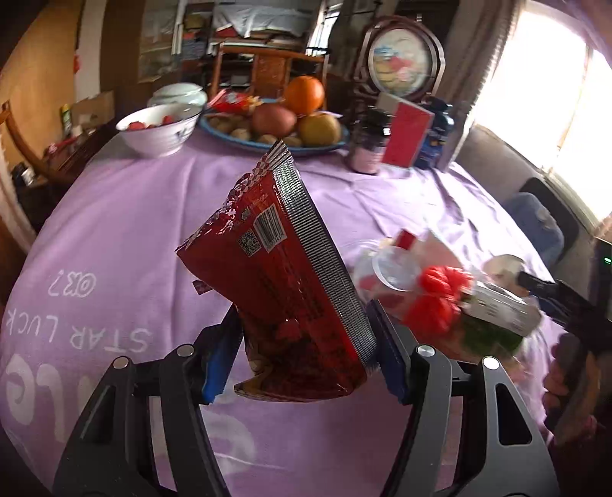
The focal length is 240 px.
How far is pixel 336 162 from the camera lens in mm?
383

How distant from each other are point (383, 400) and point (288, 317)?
0.125m

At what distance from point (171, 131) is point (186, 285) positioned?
0.246 metres

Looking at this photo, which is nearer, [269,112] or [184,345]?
[184,345]

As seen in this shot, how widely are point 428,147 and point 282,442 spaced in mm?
575

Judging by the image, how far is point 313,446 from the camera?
0.375 feet

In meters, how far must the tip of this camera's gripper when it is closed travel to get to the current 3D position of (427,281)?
0.100

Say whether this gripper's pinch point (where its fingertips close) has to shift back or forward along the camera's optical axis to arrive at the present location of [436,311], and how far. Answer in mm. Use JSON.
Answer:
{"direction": "forward", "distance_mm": 23}

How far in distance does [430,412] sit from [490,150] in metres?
1.558

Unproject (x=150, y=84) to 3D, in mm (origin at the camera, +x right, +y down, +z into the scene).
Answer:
(-1273, -1307, 1267)

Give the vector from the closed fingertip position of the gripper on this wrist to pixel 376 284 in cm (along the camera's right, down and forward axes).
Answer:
(5.8, -0.2, 5.7)

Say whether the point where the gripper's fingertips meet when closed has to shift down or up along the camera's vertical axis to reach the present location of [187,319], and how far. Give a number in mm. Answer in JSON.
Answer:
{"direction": "down", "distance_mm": 23}

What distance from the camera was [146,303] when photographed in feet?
0.513

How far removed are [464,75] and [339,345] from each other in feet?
5.078

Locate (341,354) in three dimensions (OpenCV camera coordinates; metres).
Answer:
(0.014, 0.042, 0.083)

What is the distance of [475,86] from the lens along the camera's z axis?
82.3 cm

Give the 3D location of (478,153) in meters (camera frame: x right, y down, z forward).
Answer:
(1.067, -0.565, 1.092)

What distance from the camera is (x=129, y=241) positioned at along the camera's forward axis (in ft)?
0.626

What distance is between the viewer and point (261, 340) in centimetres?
9.5

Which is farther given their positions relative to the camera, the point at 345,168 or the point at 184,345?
the point at 345,168

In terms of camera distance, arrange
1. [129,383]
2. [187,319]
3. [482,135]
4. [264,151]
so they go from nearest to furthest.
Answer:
1. [129,383]
2. [187,319]
3. [264,151]
4. [482,135]

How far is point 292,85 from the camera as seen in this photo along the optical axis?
1.127 feet

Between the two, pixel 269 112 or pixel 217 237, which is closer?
pixel 217 237

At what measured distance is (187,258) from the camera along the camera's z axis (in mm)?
88

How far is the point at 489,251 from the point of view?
328mm

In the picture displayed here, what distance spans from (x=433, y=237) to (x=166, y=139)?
37.3 cm

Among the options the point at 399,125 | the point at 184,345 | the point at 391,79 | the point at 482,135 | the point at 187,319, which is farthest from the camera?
the point at 482,135
